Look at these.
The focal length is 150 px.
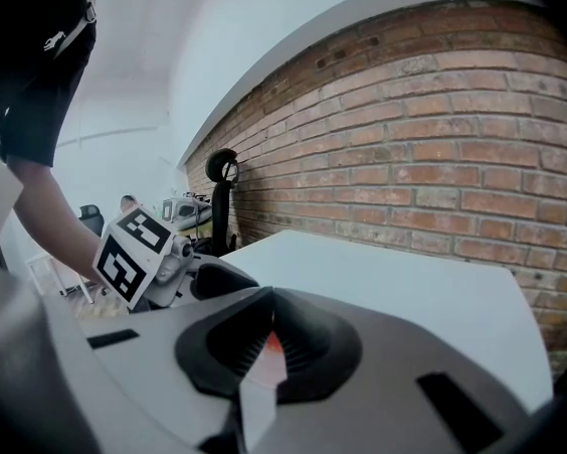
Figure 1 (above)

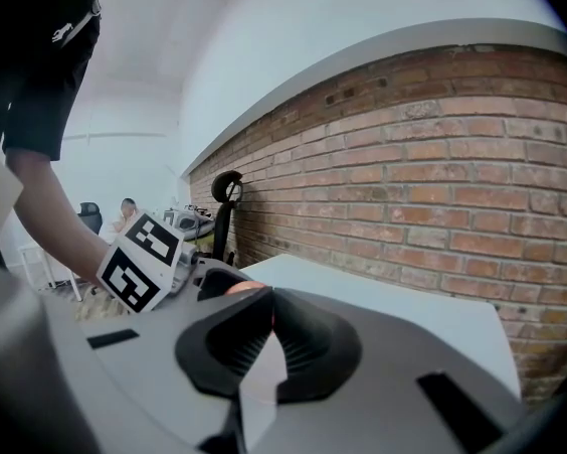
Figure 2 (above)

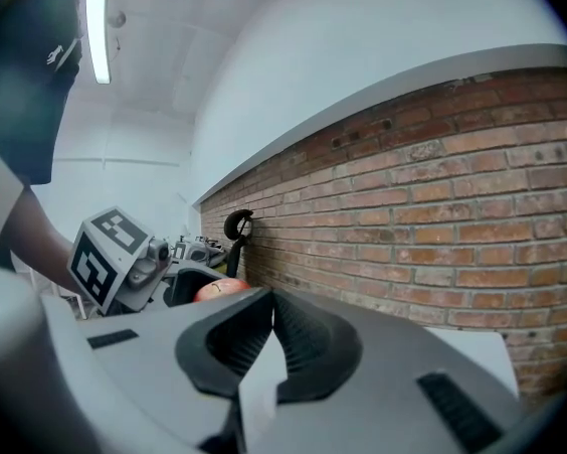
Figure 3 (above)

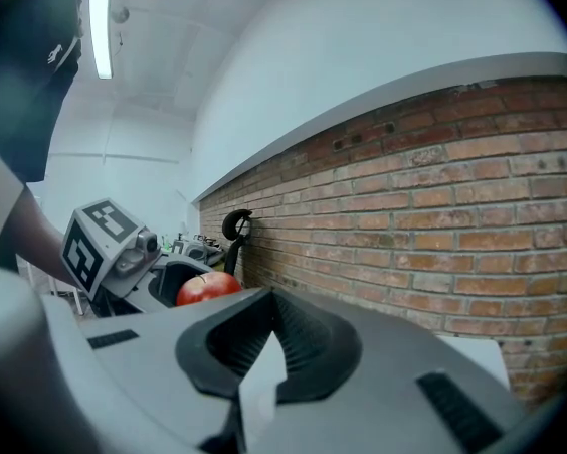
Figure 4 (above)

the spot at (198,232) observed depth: 207.9 cm
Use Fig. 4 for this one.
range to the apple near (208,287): 14.8 cm
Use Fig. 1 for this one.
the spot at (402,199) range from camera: 33.9 cm
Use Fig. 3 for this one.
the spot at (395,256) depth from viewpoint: 38.8 cm
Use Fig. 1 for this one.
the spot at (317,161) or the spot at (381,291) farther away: The spot at (317,161)
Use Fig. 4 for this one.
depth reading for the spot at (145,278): 12.7 cm
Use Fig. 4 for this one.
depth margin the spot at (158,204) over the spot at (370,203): 130.7 cm
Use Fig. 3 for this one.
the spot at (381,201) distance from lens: 41.2 cm
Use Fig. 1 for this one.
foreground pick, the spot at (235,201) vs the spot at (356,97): The spot at (356,97)
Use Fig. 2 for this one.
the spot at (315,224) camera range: 57.1 cm
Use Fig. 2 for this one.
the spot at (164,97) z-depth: 145.0 cm
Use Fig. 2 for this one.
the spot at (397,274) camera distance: 38.3 cm
